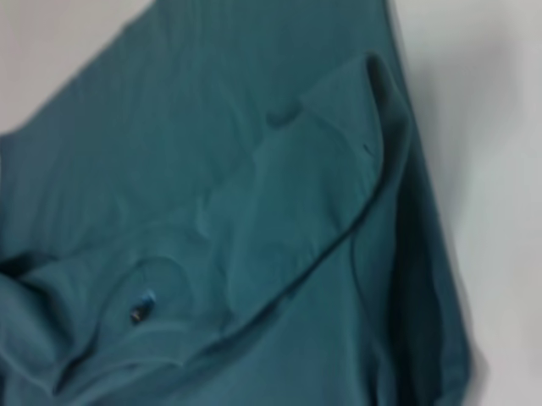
camera proximity pixel column 263, row 187 vs pixel column 330, row 84 = pixel column 330, row 84
distance camera to pixel column 170, row 156 (inches) = 16.6
distance between pixel column 408, row 341 and pixel column 263, row 187 (inches) = 4.5
